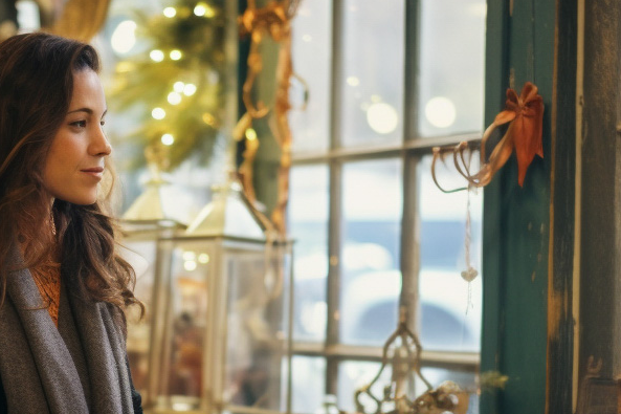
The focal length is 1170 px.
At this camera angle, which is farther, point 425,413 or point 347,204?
point 347,204

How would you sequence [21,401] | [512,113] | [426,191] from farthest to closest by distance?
[426,191] → [512,113] → [21,401]

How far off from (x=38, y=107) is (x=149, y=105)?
54.6 inches

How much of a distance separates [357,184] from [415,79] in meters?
0.30

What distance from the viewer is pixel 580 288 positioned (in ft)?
7.30

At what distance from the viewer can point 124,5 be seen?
3.76 metres

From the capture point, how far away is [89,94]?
190 cm

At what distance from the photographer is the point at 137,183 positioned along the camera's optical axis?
144 inches

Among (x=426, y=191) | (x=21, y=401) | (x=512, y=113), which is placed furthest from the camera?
(x=426, y=191)

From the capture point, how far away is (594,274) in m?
2.22

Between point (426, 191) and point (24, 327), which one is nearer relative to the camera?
point (24, 327)

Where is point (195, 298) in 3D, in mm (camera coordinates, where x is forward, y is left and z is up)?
(2750, 272, -215)

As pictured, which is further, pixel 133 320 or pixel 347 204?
pixel 347 204

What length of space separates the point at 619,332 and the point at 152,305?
1153 millimetres

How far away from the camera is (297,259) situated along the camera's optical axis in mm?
2978

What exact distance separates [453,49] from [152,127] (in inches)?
35.9

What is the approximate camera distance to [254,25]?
2.91 metres

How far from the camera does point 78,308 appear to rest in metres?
1.94

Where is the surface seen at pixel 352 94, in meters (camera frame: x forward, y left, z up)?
(2.88, -0.10, 0.27)

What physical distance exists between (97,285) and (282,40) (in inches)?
41.9

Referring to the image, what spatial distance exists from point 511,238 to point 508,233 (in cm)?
2

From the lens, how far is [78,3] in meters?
3.47

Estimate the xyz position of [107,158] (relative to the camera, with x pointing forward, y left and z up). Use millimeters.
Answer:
(2032, 354, 84)
